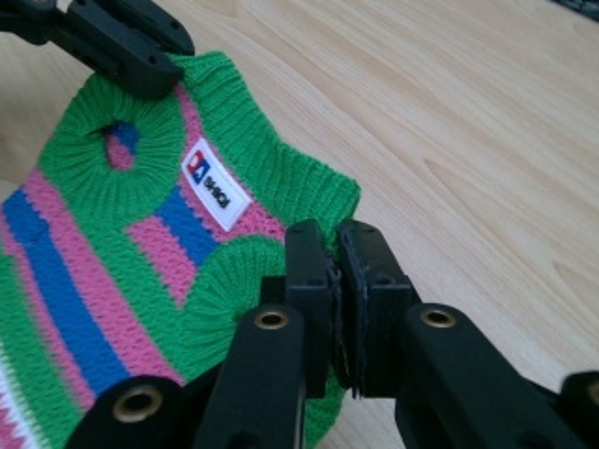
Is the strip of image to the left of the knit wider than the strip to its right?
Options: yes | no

no

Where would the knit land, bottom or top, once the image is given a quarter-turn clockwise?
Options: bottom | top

top

